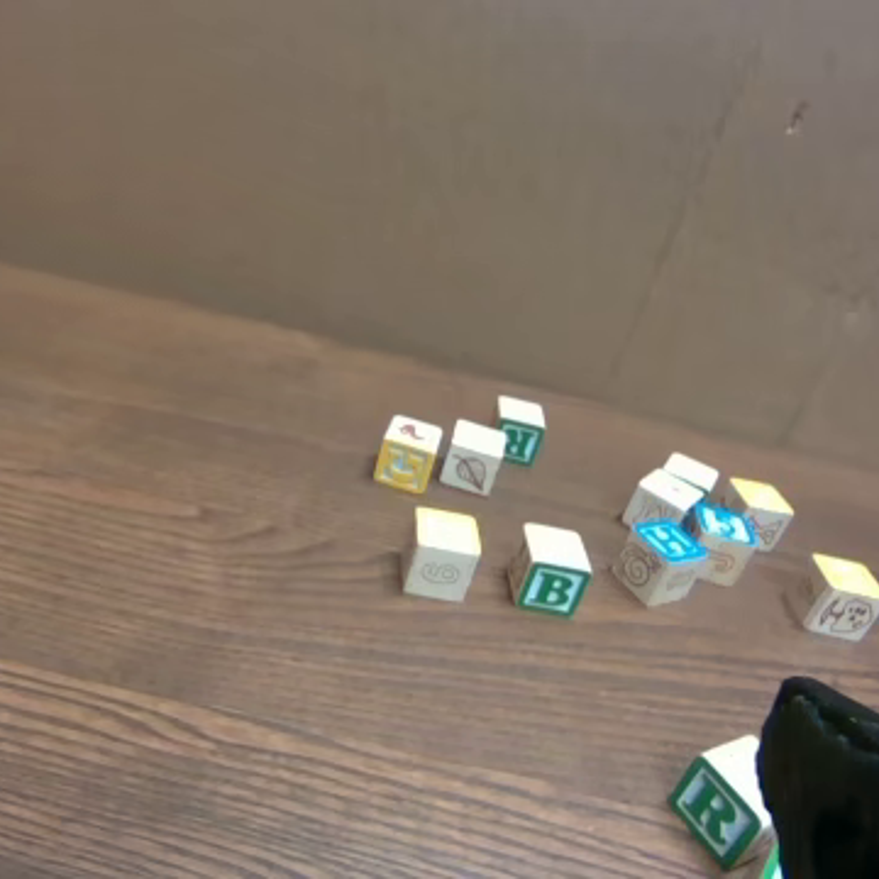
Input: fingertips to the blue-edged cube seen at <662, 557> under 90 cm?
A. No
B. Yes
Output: B
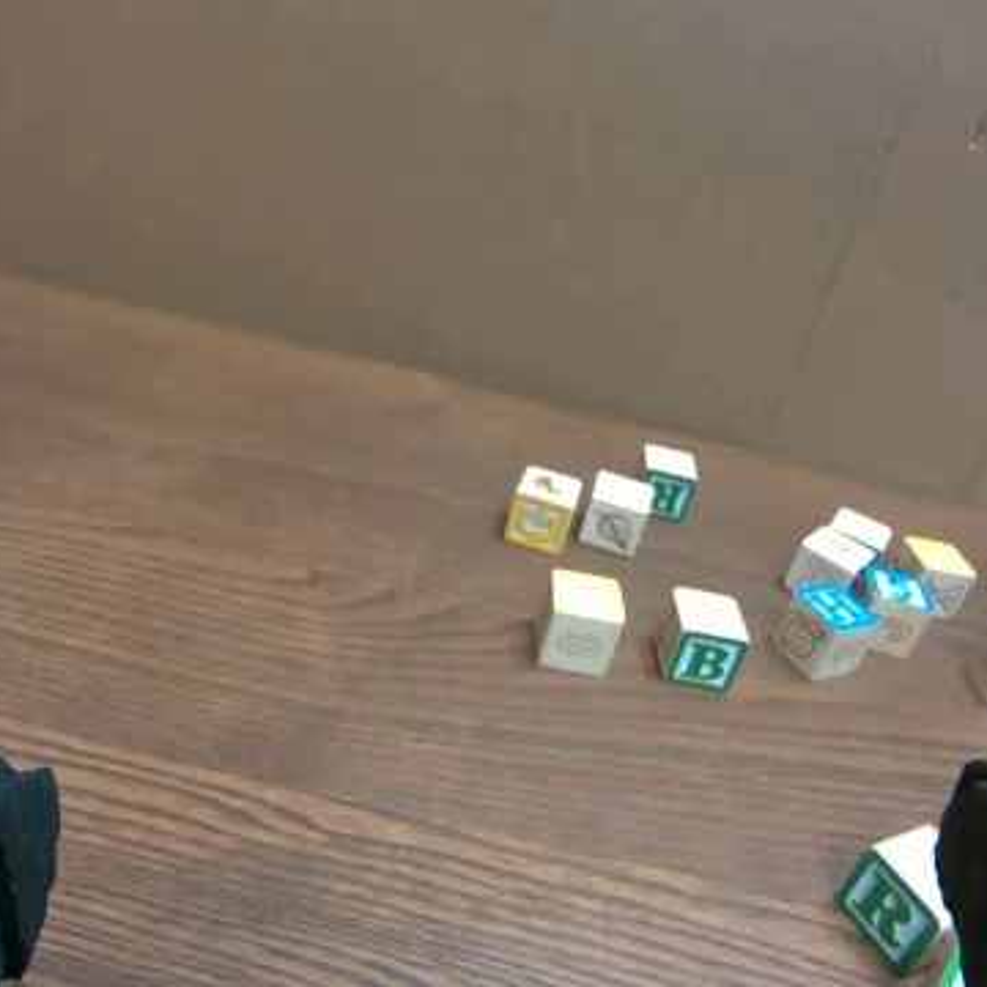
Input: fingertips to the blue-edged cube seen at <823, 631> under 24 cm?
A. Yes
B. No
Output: B
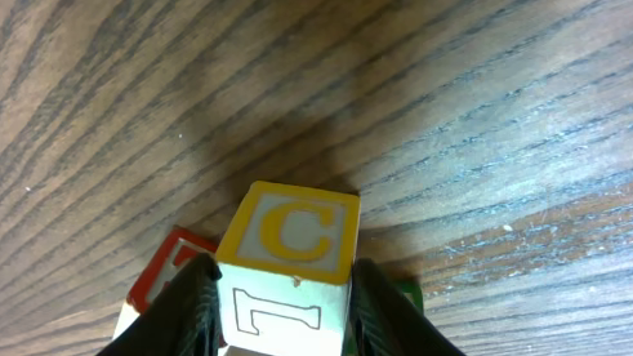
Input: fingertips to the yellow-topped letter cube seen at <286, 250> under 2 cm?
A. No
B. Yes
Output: B
